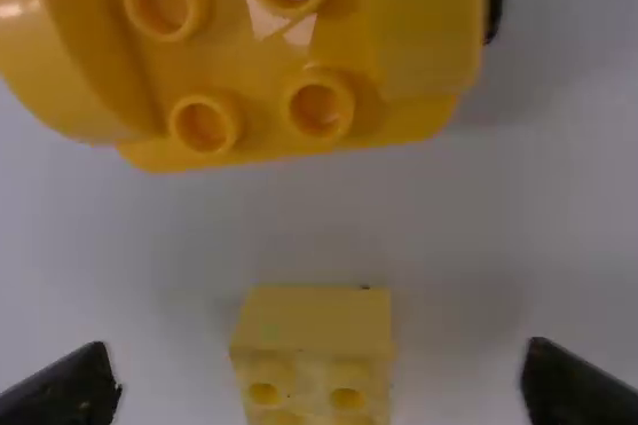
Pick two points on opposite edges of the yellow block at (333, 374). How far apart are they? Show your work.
Physical span ≈ 3.0 cm
Opposite edges: (236, 374), (390, 374)
Span in pixels = 390 − 236 = 154 px
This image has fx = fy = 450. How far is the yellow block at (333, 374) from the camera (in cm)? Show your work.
Depth = focal length × physical span ÷ span in pixels = 450 × 3.0 ÷ 154 = 8.8 cm
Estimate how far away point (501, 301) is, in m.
0.10
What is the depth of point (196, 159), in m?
0.06
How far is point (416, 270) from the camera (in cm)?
9.6
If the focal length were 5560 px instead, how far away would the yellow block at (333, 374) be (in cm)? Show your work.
Depth = focal length × physical span ÷ span in pixels = 5560 × 3.0 ÷ 154 = 108.3 cm
